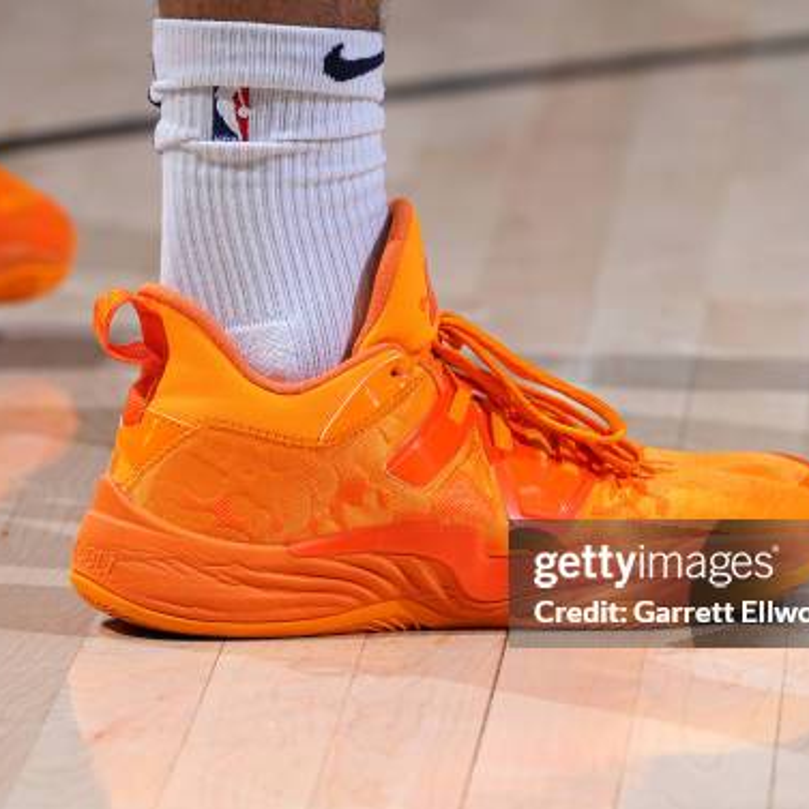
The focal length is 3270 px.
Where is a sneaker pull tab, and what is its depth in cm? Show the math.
Position in the image: (134, 350)
Opposite edges: (121, 290), (142, 415)
Size in pixels = √((142 - 121)² + (415 - 290)²) = 127 px
Real size ≈ 5.1 cm
Distance = focal length × real size / size in pixels = 3270 × 5.1 / 127 = 131.3 cm
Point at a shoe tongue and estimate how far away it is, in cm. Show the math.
Position in the image: (400, 288)
Opposite edges: (395, 344), (408, 202)
Size in pixels = √((408 - 395)² + (344 - 202)²) = 143 px
Real size ≈ 5.8 cm
Distance = focal length × real size / size in pixels = 3270 × 5.8 / 143 = 132.6 cm
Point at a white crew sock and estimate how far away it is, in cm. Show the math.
Position in the image: (271, 183)
Opposite edges: (254, 24), (297, 376)
Size in pixels = √((297 - 254)² + (376 - 24)²) = 355 px
Real size ≈ 14.3 cm
Distance = focal length × real size / size in pixels = 3270 × 14.3 / 355 = 131.7 cm
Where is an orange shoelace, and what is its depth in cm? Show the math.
Position in the image: (535, 402)
Opposite edges: (436, 335), (646, 473)
Size in pixels = √((646 - 436)² + (473 - 335)²) = 251 px
Real size ≈ 10.5 cm
Distance = focal length × real size / size in pixels = 3270 × 10.5 / 251 = 136.8 cm
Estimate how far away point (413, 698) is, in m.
1.301
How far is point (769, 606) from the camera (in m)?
1.356
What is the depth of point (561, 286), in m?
1.761
